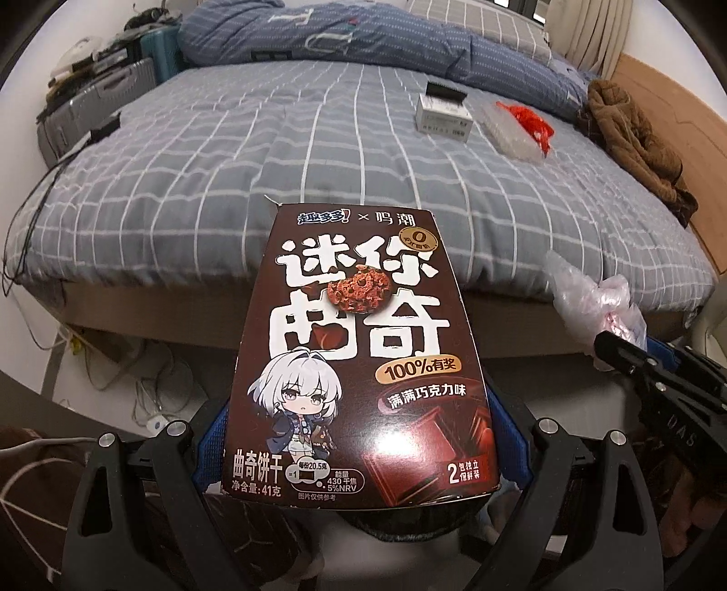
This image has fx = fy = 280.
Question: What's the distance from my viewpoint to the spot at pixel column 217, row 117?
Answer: 290 millimeters

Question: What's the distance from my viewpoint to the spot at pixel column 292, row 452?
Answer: 74 millimeters

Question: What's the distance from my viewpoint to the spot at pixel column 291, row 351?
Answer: 96 millimeters

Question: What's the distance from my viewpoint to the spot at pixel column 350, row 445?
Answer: 76 millimeters

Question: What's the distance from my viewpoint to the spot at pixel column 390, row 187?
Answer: 222 millimeters

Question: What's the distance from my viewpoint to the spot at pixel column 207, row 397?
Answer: 582 millimeters

